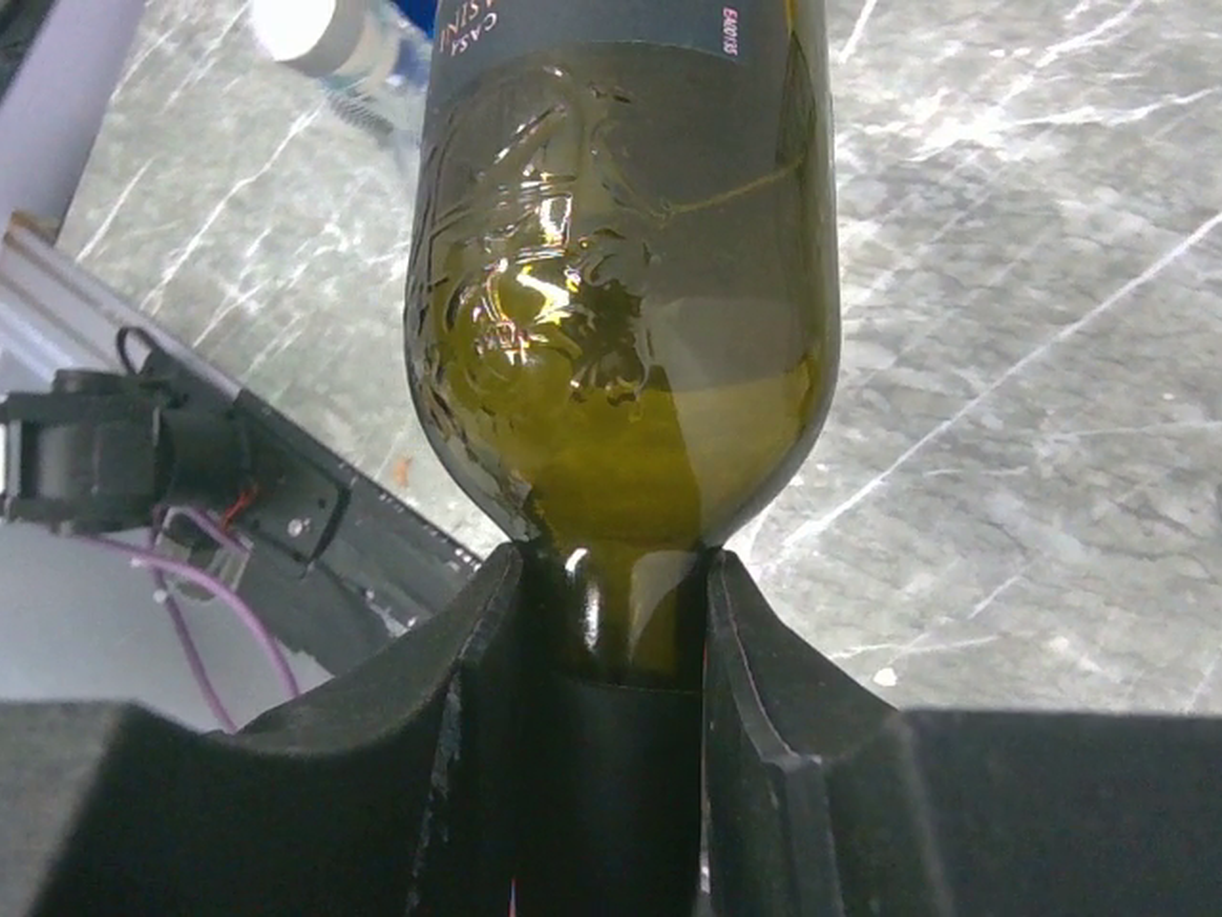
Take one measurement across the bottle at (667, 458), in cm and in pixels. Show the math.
Actual span ~ 5.6 cm
Edges: (442, 458), (802, 458)
Apparent span = 802 - 442 = 360 px
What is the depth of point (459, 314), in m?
0.119
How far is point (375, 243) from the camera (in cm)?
52.6
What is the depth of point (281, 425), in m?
0.547
